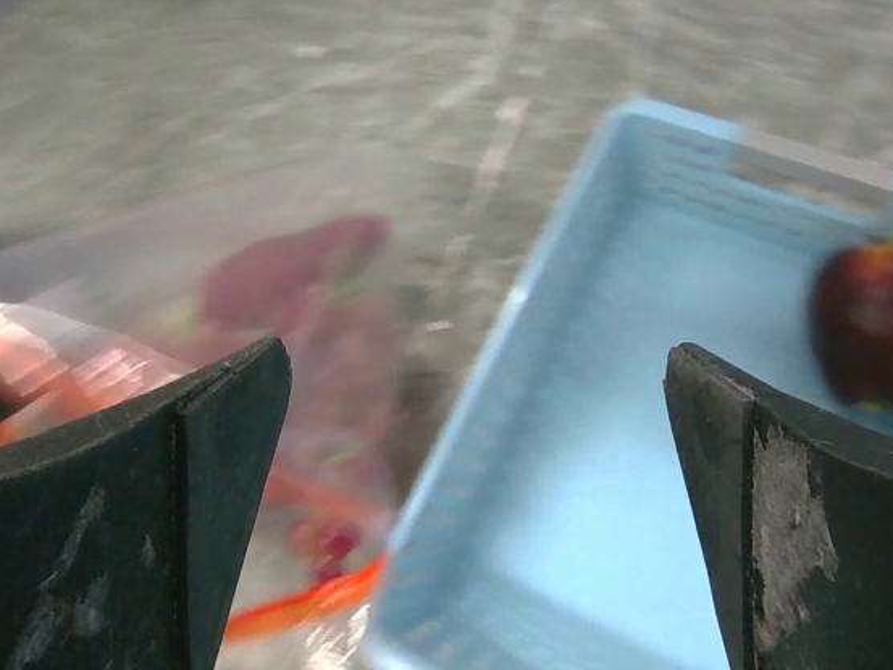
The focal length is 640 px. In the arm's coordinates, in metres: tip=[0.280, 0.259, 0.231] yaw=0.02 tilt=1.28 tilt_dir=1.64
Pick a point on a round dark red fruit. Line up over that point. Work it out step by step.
Round dark red fruit: pixel (888, 302)
Spot straight below the gripper: (565, 461)
Gap right in the image ≈ 0.157 m
Gap up in the image ≈ 0.061 m
Image right, in the arm's axes = (cos(yaw), sin(yaw)) = (cos(0.02), sin(0.02)) = (1.000, 0.020)
Image up, in the arm's axes = (-sin(yaw), cos(yaw)) = (-0.020, 1.000)
Move = gap right × image right + gap up × image up = 0.157 × (1.000, 0.020) + 0.061 × (-0.020, 1.000) = (0.156, 0.064) m
Target = tip + move = (0.280, 0.259) + (0.156, 0.064) = (0.436, 0.323) m
Distance to move = √(0.156² + 0.064²) = 0.169 m
Lined up before moving (within 0.02 m)? 0.169 ≥ 0.02, so no
